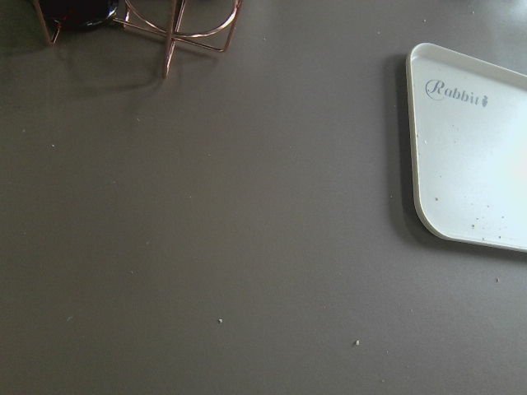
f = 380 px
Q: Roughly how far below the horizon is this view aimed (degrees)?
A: About 65 degrees
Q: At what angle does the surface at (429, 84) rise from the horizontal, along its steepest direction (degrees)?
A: About 0 degrees
